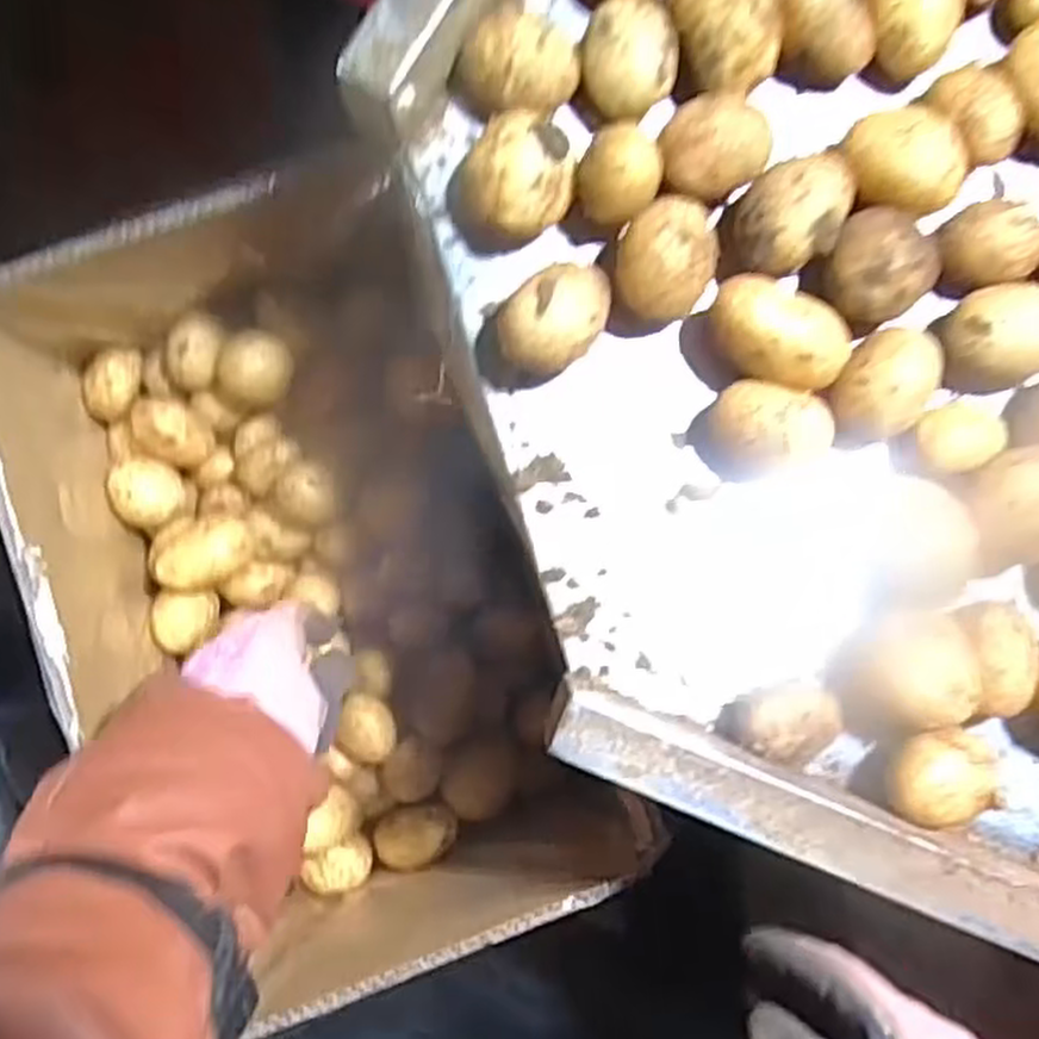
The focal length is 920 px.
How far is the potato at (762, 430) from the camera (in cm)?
39.3
